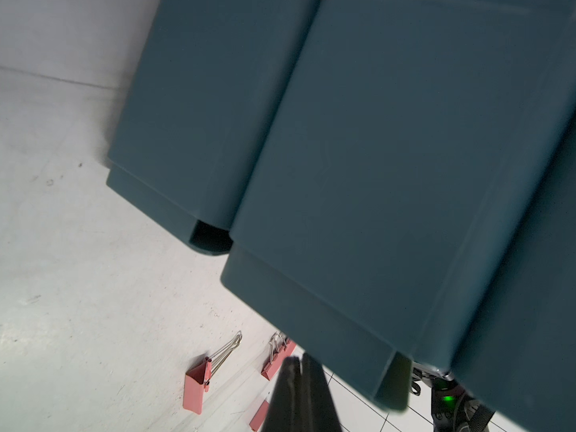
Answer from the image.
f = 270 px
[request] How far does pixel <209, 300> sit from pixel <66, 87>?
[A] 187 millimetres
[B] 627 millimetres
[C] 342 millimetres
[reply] [A] 187 millimetres
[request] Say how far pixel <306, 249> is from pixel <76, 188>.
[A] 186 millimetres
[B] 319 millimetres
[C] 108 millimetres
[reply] [C] 108 millimetres
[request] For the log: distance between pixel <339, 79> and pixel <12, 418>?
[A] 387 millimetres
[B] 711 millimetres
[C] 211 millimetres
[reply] [C] 211 millimetres
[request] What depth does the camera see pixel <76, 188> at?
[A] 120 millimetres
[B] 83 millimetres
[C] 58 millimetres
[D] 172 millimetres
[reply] [A] 120 millimetres
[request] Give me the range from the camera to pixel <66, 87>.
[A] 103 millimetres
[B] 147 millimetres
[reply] [A] 103 millimetres
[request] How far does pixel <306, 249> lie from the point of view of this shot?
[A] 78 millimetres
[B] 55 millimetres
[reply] [A] 78 millimetres
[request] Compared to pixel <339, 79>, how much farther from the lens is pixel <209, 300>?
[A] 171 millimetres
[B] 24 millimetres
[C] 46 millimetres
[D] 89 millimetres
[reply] [A] 171 millimetres
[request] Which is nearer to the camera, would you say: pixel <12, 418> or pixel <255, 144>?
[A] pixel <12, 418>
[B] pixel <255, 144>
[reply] [B] pixel <255, 144>
